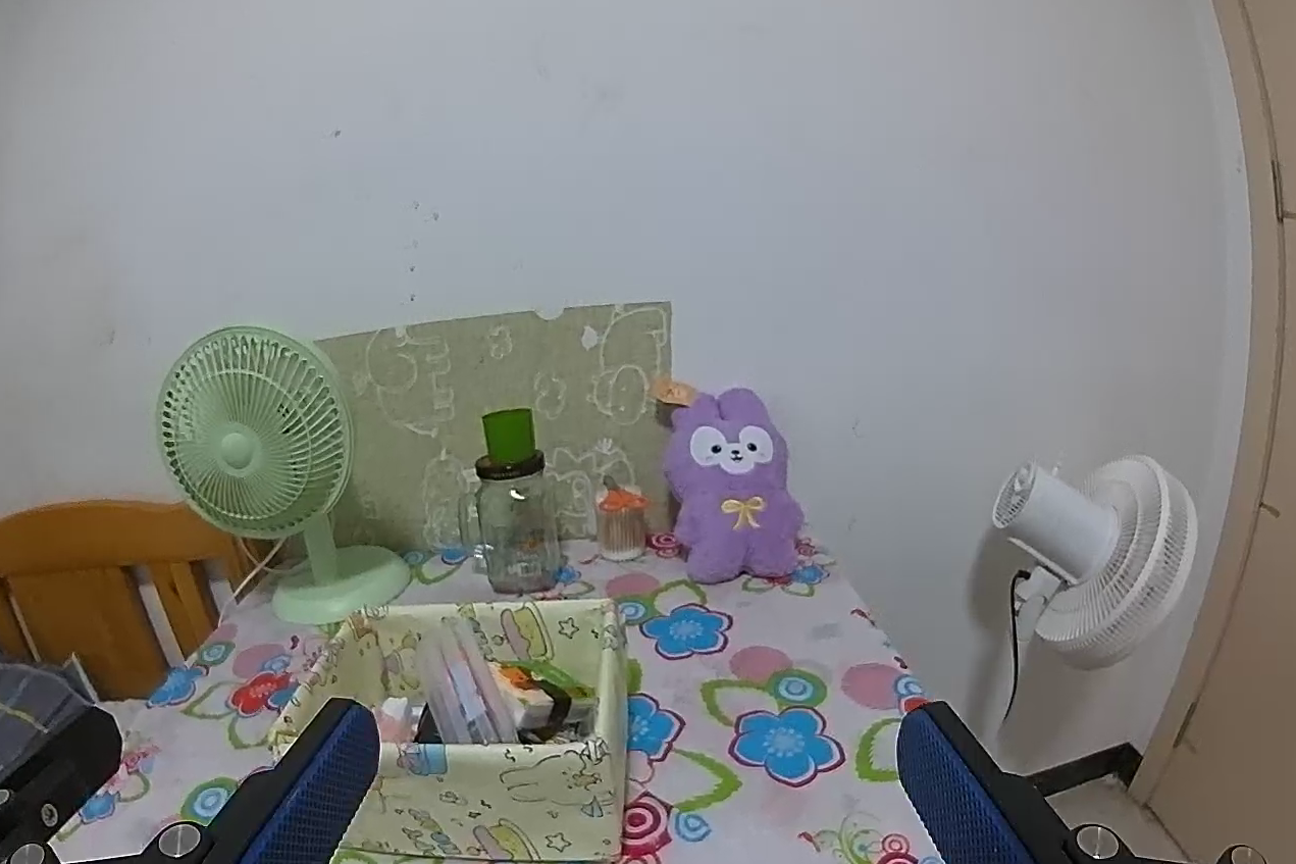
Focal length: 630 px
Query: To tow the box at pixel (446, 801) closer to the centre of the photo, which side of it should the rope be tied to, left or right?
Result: Right.
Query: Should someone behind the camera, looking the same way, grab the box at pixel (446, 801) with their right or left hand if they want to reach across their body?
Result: Right.
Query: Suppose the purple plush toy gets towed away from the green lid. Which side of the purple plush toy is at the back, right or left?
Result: Left.
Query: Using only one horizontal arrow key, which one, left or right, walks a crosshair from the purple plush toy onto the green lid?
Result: Left.
